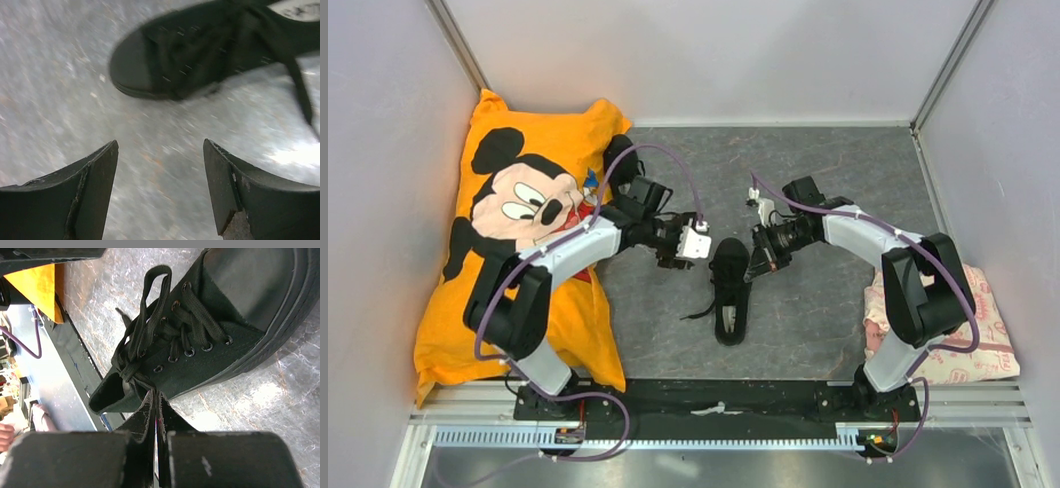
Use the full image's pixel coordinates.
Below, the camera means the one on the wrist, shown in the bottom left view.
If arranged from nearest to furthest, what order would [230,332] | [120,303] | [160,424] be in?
[160,424] → [230,332] → [120,303]

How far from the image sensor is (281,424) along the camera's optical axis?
0.16m

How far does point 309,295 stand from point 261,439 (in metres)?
0.10

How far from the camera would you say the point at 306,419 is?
14.9 cm

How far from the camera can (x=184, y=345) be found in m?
0.15

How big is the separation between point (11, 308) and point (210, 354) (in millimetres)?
790

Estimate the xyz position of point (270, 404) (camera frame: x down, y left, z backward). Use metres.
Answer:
(0.030, -0.094, -0.164)

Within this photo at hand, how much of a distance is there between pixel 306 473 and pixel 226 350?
124 mm

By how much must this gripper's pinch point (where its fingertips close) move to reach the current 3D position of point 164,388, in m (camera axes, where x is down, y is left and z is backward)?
(-0.002, -0.007, -0.039)

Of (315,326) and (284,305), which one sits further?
(315,326)

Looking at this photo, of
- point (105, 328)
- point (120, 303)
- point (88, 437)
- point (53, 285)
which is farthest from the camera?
point (53, 285)

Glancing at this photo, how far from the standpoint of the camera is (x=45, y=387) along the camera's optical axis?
62.3cm

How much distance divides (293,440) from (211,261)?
15.3 centimetres

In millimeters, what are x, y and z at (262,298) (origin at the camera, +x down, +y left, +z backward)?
(-39, -58, -109)

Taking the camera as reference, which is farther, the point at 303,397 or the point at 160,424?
the point at 303,397

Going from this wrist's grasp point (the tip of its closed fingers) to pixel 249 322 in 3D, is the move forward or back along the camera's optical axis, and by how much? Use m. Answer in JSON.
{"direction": "back", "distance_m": 0.030}

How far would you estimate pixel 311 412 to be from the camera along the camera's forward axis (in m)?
0.15

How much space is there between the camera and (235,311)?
0.396 ft

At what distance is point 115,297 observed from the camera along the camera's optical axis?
269 mm

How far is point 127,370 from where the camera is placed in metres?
0.17

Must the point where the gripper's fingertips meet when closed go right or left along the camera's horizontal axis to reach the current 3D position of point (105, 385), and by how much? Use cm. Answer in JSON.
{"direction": "left", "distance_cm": 6.2}

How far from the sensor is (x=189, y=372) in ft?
0.56

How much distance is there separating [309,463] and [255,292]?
0.14 metres

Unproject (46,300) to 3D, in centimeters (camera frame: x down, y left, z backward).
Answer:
(-12.4, 20.5, -35.4)

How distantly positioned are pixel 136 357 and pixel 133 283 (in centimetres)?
11.9

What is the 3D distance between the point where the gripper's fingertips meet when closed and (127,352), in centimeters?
4.8

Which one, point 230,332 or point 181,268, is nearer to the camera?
point 230,332
